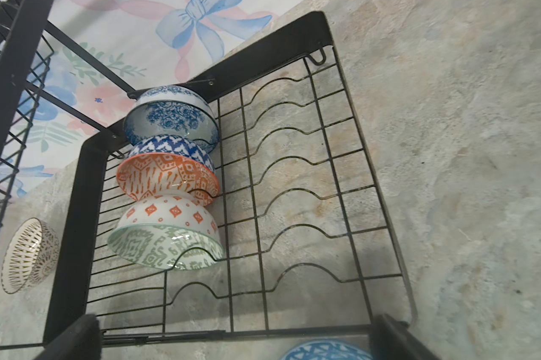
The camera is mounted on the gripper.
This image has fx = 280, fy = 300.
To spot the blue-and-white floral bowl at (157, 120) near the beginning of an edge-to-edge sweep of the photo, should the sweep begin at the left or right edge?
Left.
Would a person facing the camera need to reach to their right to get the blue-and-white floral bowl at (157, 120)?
Yes.
